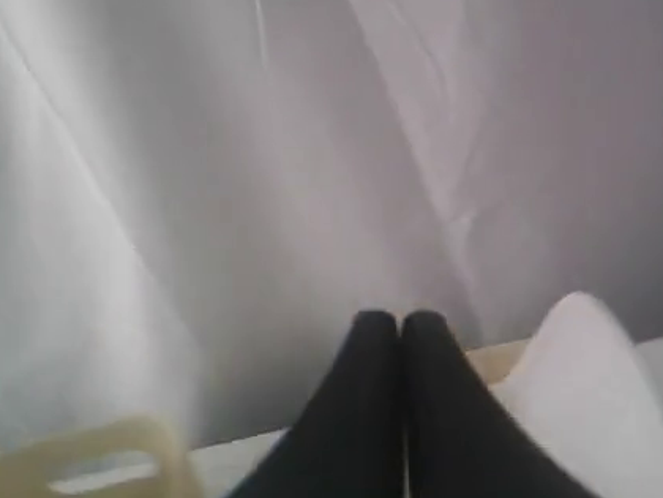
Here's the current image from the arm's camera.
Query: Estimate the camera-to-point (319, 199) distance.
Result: 0.625 m
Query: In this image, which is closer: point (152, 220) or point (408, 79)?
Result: Point (408, 79)
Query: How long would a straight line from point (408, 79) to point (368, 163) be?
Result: 0.077 m
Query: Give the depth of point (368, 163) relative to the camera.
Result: 0.604 m
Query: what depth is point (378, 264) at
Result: 0.658 m
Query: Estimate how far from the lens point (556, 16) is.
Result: 0.525 m
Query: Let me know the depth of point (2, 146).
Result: 0.622 m
